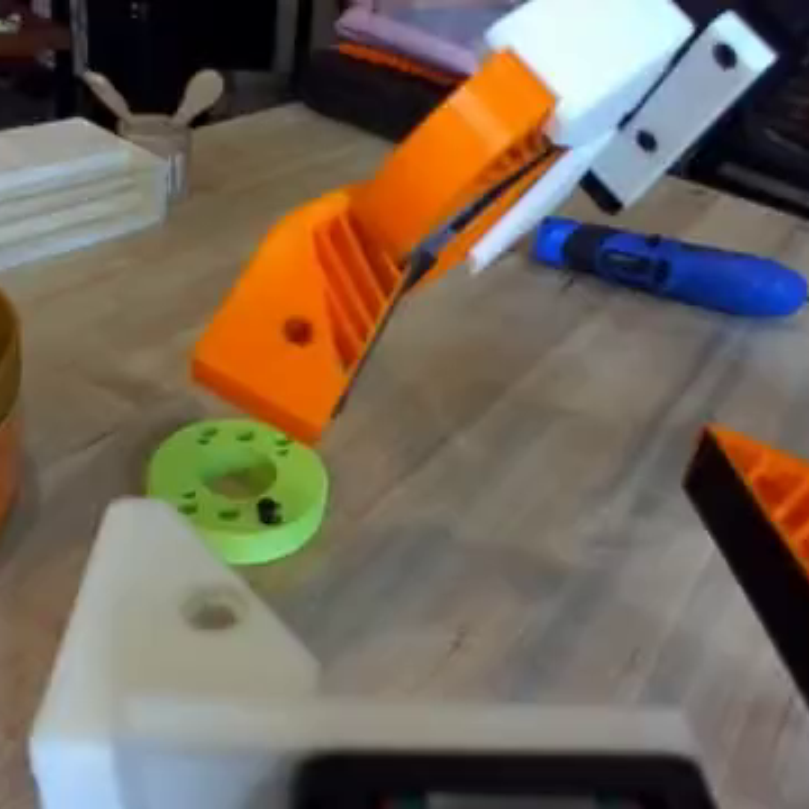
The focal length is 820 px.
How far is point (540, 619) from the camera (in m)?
0.372
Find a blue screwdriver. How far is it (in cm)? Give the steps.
Position in the image: (670, 266)
Opposite edges: (669, 298), (681, 241)
Size in pixels = sqrt((681 - 669)^2 + (298 - 241)^2) = 58 px
Actual size: about 4.4 cm
Distance = focal length * actual size / size in pixels = 820 * 4.4 / 58 = 62.2 cm
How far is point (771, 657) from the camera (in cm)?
37.0
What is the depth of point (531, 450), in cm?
47.2
